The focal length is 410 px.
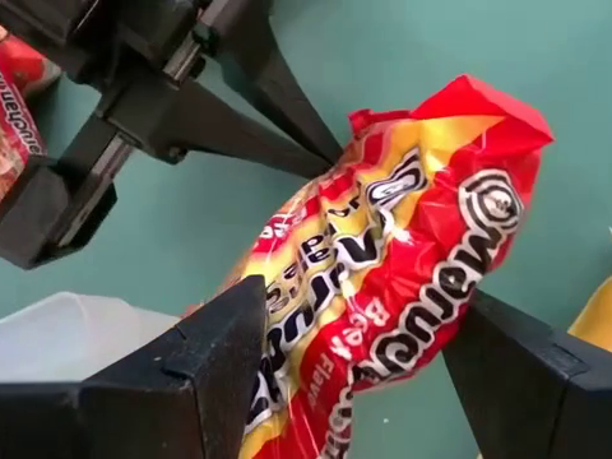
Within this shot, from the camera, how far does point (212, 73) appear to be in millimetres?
249

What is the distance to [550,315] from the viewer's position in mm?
135

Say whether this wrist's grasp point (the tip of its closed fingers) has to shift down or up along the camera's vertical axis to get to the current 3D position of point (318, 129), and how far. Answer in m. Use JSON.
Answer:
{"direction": "up", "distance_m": 0.059}

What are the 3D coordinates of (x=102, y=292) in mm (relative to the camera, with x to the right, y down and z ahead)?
(-124, 39, 258)

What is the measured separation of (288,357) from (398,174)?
0.05 metres

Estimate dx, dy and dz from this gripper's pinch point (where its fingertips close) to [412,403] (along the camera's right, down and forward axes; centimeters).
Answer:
(2.4, 4.5, 4.2)

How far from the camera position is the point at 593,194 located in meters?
0.14

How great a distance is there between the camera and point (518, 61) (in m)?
0.16

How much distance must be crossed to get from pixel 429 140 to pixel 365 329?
4.3 centimetres

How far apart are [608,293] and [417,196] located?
6.8 centimetres

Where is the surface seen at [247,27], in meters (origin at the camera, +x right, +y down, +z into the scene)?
(-0.021, -0.074, 0.153)

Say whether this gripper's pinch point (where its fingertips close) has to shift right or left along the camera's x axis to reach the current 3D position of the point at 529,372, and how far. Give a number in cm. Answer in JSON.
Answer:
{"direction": "right", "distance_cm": 2.3}

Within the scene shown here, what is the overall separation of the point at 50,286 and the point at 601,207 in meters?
0.32

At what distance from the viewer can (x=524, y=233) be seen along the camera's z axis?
5.68 inches

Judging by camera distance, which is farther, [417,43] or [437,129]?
[417,43]

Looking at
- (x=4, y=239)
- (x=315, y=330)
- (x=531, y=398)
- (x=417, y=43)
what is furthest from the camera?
(x=417, y=43)

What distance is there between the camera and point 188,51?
0.492 feet

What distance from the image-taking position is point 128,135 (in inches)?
5.90

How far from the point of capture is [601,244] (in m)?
0.13

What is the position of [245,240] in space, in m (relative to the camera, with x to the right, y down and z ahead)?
(-0.030, 0.005, 0.209)

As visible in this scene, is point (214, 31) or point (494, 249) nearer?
point (494, 249)

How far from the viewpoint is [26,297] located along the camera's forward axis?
299 mm

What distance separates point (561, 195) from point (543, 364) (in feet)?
0.32

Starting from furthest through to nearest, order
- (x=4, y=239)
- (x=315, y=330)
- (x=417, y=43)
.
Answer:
(x=417, y=43)
(x=4, y=239)
(x=315, y=330)

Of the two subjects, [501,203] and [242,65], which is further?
[242,65]

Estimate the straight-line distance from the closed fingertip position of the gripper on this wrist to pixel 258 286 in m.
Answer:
0.03
